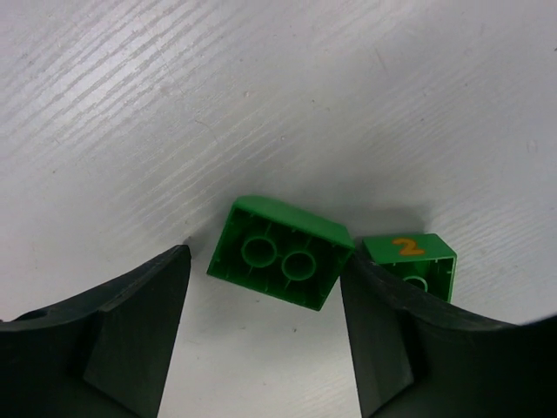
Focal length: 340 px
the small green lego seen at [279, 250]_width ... 47 millimetres
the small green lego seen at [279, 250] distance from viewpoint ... 128 millimetres
